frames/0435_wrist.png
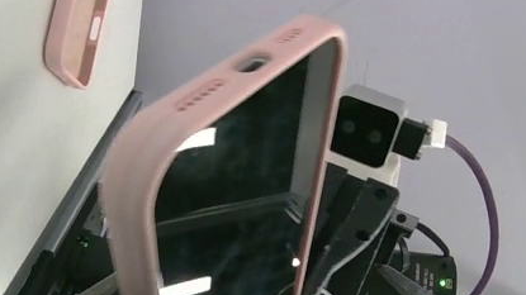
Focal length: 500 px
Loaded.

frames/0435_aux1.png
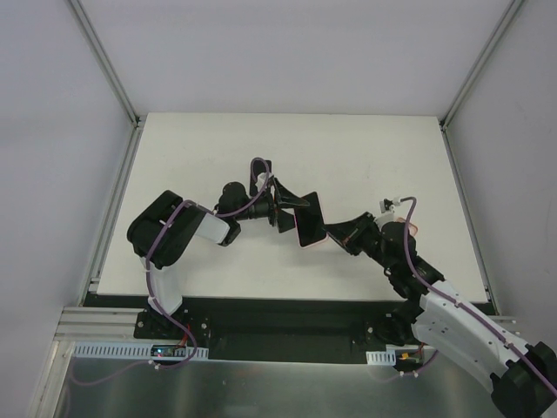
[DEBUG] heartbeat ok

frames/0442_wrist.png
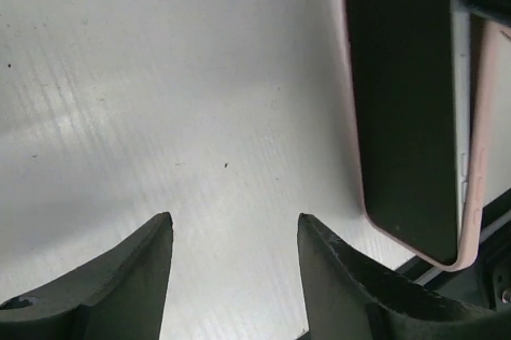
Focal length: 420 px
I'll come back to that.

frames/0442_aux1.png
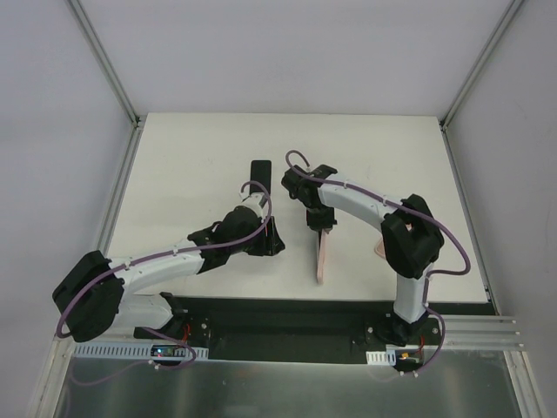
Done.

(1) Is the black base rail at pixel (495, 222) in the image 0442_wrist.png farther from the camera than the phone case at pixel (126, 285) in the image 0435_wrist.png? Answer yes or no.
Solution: Yes
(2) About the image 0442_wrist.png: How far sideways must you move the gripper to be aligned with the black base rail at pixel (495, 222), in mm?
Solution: 227 right
